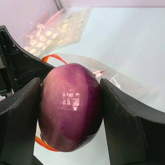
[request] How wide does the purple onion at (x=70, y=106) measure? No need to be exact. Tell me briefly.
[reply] 0.05 m
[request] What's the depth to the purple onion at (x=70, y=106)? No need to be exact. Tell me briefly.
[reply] Somewhere near 0.11 m.
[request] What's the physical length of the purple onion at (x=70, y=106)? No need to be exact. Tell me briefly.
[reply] Around 0.07 m, longest side.
